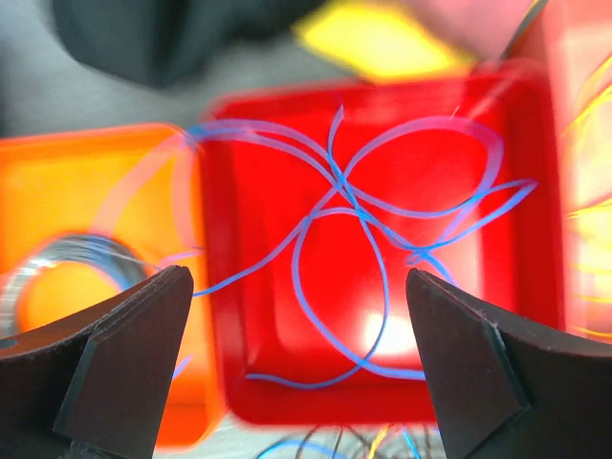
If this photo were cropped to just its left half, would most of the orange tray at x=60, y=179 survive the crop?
Yes.
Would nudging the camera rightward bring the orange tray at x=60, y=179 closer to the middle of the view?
No.
